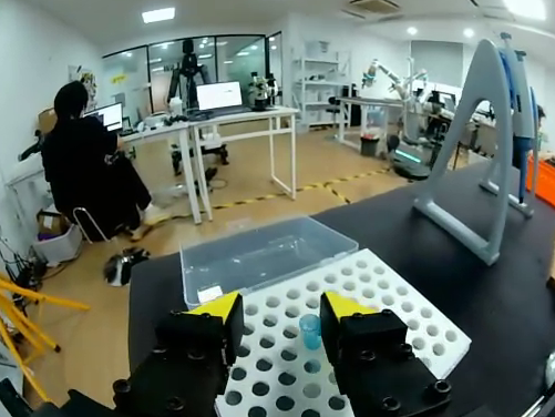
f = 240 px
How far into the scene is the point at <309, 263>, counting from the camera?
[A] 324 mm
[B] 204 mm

B

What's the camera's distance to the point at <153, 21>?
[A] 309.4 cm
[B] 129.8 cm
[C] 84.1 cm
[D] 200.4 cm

A

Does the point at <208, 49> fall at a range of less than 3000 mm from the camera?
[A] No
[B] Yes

A

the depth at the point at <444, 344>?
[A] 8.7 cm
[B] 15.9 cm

A

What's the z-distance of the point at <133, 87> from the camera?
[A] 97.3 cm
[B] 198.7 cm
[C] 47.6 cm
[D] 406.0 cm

D

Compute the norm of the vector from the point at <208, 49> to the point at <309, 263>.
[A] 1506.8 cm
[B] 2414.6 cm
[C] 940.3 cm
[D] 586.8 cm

D

